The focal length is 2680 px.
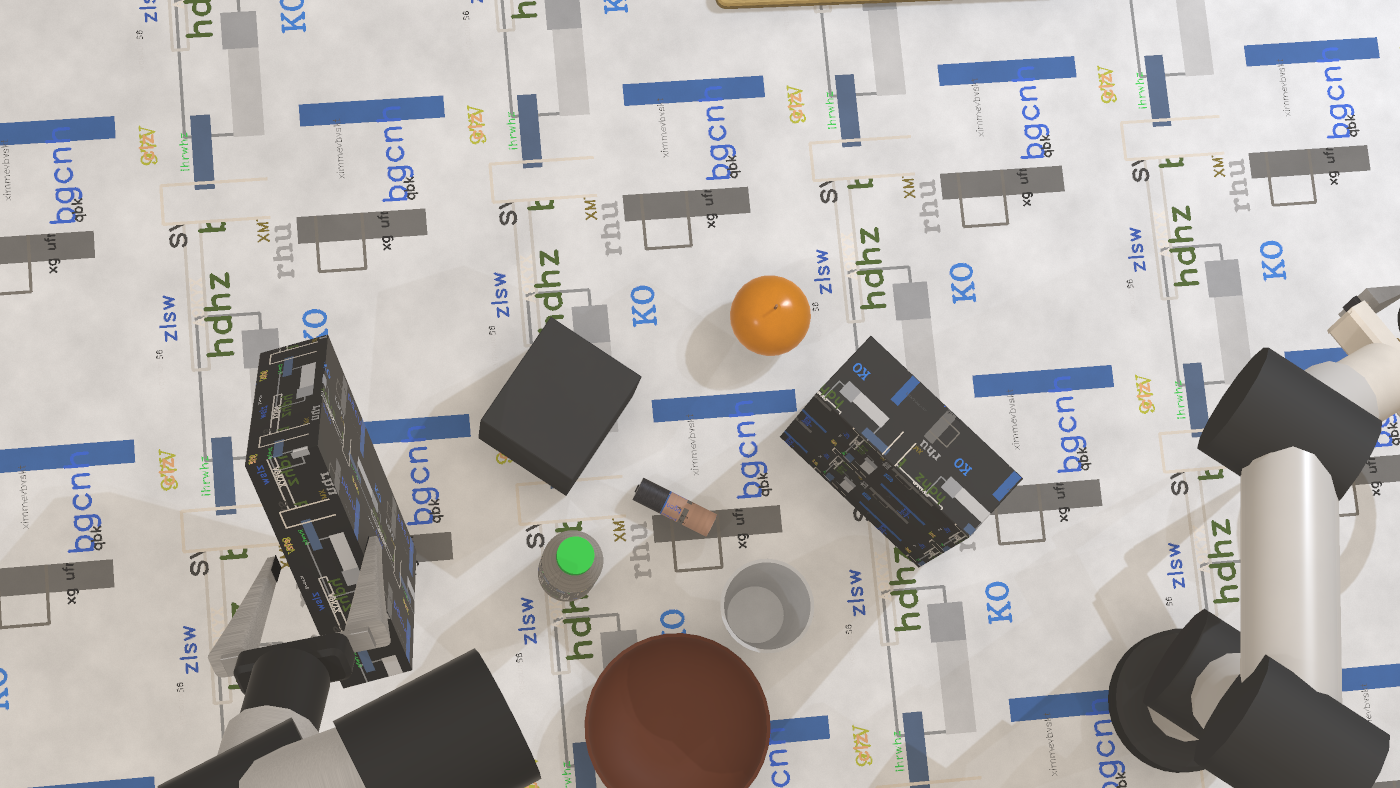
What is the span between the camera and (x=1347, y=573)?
91.48 inches

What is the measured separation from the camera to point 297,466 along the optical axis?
198.4 cm

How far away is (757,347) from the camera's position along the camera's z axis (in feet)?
7.420

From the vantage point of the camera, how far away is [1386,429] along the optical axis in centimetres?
235.0

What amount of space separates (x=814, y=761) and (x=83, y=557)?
24.84 inches

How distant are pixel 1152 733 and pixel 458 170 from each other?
75.8 centimetres

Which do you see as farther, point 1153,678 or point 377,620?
point 1153,678

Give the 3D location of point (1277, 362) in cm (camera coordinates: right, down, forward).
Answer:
(42.2, -2.3, 195.7)

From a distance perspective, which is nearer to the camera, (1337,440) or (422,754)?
(422,754)

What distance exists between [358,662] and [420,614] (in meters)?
0.161

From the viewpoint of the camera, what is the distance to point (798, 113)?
7.694ft

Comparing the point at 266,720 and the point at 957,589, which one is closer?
the point at 266,720

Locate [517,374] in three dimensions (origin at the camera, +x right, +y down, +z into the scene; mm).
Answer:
(-149, -16, 2183)

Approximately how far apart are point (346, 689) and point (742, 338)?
441 mm

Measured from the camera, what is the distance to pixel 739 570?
7.172 ft

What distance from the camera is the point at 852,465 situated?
2.176 meters

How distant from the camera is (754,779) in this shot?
219.9 centimetres

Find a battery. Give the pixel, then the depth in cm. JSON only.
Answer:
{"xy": [674, 507], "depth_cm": 225.3}
